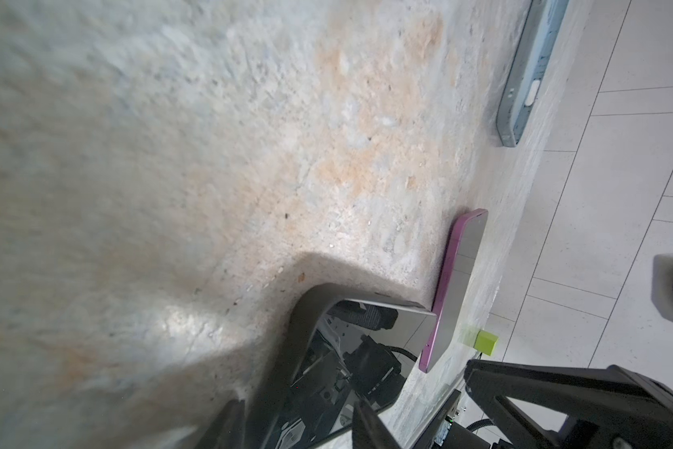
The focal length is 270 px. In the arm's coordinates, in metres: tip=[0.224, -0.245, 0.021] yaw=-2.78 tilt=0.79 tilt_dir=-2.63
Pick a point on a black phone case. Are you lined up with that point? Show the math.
Black phone case: pixel (299, 336)
Going straight down, the gripper lands at: (284, 404)
Gap right in the picture: about 0.011 m
Gap up in the picture: about 0.020 m
Picture right, in the arm's axes = (cos(yaw), sin(yaw)) = (cos(-2.78), sin(-2.78)) = (-0.935, -0.354)
Picture up, in the arm's axes = (-sin(yaw), cos(yaw)) = (0.354, -0.935)
Move = gap right * picture right + gap up * picture up = 0.011 * (-0.935, -0.354) + 0.020 * (0.354, -0.935) = (-0.003, -0.023) m
Goal = tip + move = (0.224, -0.245) + (-0.003, -0.023) = (0.221, -0.268) m
Length of the move = sqrt((-0.003)^2 + (-0.023)^2) = 0.023 m
Lined up (within 0.02 m)? 0.023 >= 0.02, so no
